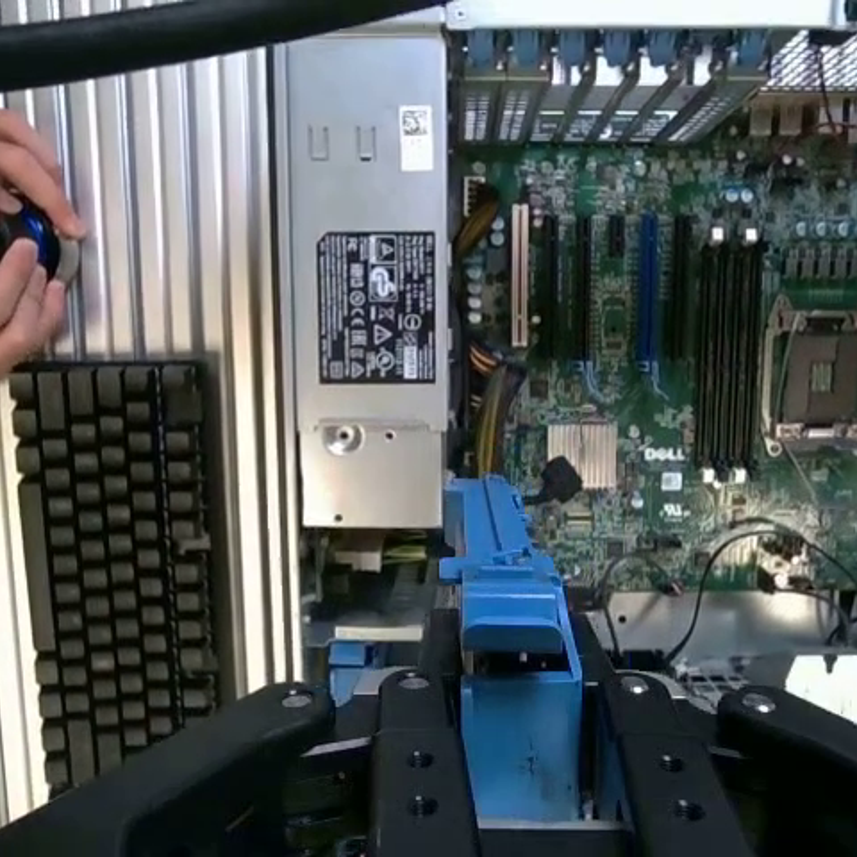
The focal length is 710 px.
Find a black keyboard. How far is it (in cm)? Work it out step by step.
Location: (109, 432)
Edge pixels: (29, 579), (209, 571)
Size in pixels = √((209 - 29)² + (579 - 571)²) = 180 px
Actual size ≈ 12.0 cm
Depth = focal length · actual size / size in pixels = 710 · 12.0 / 180 = 47.3 cm
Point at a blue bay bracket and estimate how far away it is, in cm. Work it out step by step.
Location: (518, 713)
Edge pixels: (469, 656), (573, 642)
Size in pixels = √((573 - 469)² + (656 - 642)²) = 105 px
Actual size ≈ 1.8 cm
Depth = focal length · actual size / size in pixels = 710 · 1.8 / 105 = 12.2 cm
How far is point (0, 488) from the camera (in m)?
0.486
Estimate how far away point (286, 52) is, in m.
0.287
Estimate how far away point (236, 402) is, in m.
0.474
